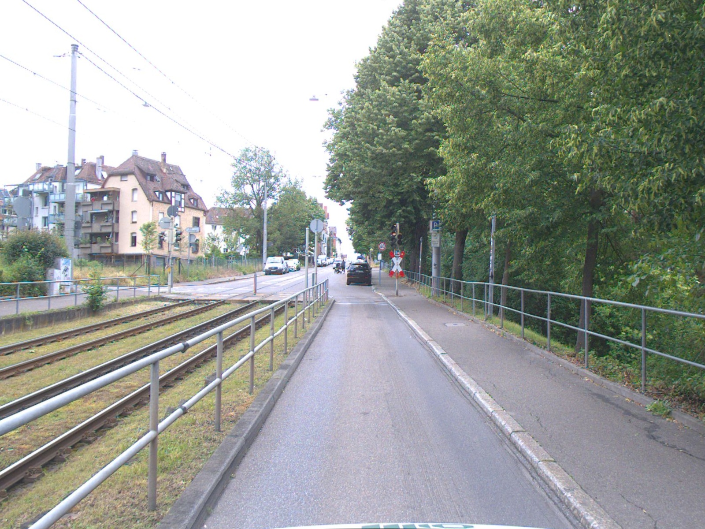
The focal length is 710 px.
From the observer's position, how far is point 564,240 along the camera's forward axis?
1273 centimetres

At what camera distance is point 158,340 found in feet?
62.2

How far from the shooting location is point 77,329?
21630mm

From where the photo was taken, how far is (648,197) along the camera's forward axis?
5557 mm

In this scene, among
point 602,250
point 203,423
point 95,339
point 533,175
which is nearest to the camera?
point 203,423

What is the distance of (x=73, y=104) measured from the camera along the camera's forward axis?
32837 millimetres

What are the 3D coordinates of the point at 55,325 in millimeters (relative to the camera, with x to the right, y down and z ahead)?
(-8995, 1754, 21988)

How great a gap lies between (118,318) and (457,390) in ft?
60.4

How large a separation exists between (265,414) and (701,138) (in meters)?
4.48

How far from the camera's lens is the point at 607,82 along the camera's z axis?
6.97 meters

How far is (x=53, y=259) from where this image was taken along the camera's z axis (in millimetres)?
28871

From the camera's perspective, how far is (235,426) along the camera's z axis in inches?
258

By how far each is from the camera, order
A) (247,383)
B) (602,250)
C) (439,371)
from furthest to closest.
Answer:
(602,250), (439,371), (247,383)

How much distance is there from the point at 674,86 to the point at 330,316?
52.6 feet

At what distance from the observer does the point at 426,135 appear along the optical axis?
24.7 meters

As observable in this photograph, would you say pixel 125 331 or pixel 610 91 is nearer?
pixel 610 91

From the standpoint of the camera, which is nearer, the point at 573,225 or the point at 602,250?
the point at 573,225

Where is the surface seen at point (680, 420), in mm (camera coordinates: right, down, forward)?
(3224, 1456, 6873)

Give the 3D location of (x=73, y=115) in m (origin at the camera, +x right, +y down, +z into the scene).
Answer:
(-12.65, -6.47, 32.81)

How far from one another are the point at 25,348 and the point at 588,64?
48.1 ft

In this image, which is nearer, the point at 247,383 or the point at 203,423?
the point at 203,423

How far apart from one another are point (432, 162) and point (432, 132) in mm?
2785

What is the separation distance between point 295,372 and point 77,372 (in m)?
5.56
